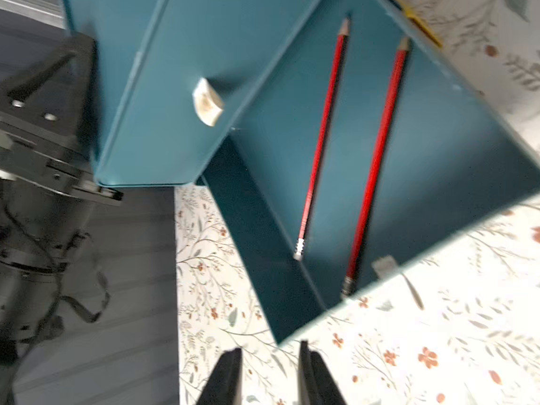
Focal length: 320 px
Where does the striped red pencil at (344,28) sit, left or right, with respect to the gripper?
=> From what I can see, right.
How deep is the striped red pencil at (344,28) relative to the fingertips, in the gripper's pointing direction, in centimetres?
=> Estimated 19.5 centimetres.
